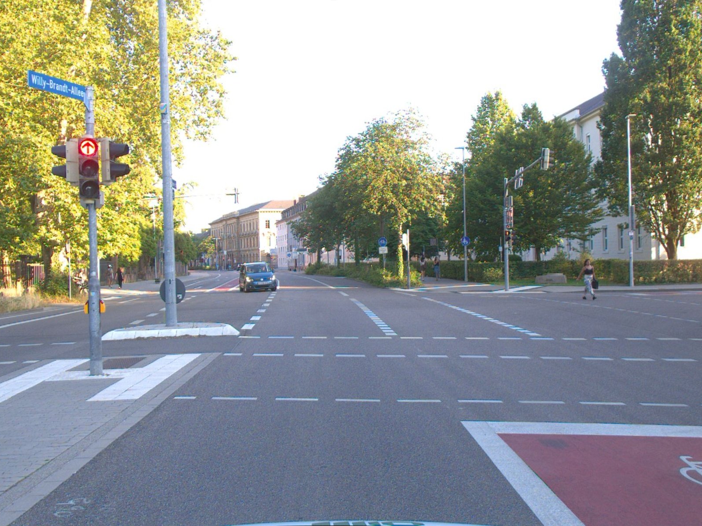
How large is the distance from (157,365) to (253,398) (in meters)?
3.24

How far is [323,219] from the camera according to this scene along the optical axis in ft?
224

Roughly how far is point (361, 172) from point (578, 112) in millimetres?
30643

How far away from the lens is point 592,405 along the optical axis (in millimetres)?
7867

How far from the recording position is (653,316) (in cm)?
2075

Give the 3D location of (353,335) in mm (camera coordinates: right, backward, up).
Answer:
(57, -15218, -1498)

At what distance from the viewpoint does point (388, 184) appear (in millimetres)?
43262

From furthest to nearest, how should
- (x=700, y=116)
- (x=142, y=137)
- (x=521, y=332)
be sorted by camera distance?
(x=142, y=137) > (x=700, y=116) > (x=521, y=332)

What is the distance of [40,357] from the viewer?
489 inches

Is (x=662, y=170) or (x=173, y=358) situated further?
(x=662, y=170)

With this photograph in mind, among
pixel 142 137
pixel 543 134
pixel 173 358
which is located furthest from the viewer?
pixel 543 134

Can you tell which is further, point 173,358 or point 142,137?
point 142,137

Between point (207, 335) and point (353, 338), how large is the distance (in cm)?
318

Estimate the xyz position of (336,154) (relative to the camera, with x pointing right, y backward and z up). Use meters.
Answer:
(-1.06, -52.56, 7.68)

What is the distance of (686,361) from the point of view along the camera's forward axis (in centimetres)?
1182

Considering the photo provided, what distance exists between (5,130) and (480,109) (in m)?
38.9

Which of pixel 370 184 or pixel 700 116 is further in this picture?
pixel 370 184

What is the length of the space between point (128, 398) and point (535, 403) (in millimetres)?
4595

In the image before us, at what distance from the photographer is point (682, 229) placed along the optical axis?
4270cm

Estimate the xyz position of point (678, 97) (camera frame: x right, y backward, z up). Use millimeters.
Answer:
(18018, -39444, 8657)

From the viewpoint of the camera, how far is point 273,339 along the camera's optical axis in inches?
572

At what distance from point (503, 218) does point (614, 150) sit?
24.6 feet

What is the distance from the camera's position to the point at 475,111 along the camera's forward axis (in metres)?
56.7
